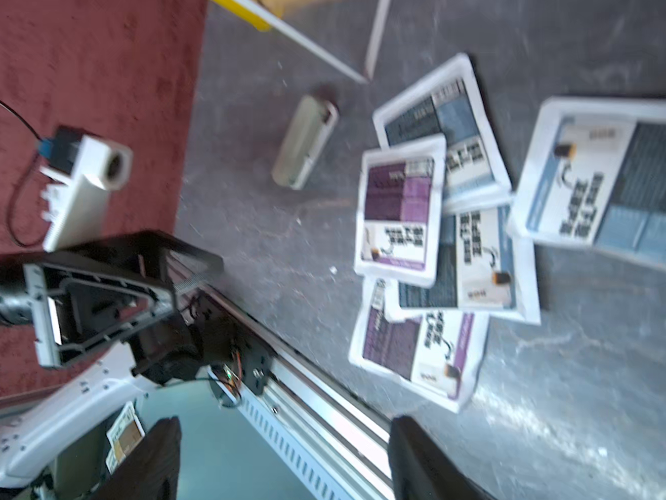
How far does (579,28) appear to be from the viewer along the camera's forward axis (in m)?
0.280

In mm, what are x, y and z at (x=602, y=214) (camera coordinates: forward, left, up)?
(260, -177, 23)

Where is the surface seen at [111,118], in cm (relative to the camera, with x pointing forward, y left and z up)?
(57.1, 41.3, 22.8)

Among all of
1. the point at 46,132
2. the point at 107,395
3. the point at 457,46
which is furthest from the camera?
the point at 46,132

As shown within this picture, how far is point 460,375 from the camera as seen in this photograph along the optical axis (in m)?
0.315

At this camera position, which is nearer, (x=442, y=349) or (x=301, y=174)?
(x=442, y=349)

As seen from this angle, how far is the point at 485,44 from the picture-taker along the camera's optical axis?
12.51 inches

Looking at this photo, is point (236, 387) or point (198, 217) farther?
point (198, 217)

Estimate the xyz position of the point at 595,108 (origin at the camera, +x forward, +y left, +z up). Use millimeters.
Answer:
(265, -176, 91)

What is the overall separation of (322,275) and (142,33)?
21.41 inches

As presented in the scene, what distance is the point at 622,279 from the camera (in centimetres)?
26.6

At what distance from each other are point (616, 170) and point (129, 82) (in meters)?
0.692

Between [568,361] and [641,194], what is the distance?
0.380 ft

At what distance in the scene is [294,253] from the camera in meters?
0.450

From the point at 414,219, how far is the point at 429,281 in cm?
5.4

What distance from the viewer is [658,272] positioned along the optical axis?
10.10 inches

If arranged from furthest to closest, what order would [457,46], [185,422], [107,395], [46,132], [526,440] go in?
[185,422]
[46,132]
[107,395]
[457,46]
[526,440]

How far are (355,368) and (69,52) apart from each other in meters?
0.635

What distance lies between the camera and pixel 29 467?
345mm

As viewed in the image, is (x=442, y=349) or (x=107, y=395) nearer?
(x=442, y=349)

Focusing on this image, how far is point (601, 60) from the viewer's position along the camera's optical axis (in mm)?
273

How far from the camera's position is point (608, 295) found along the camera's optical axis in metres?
0.270

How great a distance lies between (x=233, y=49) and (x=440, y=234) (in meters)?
0.450
